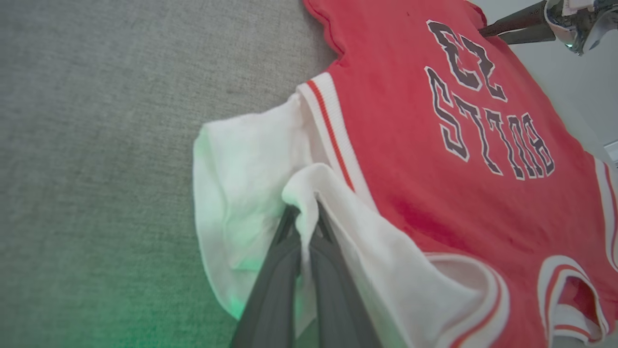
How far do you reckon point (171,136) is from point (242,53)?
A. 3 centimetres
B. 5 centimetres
B
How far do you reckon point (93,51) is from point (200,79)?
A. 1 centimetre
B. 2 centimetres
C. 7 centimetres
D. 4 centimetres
D
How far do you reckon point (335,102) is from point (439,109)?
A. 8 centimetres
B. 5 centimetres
A
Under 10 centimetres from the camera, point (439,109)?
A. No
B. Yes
A
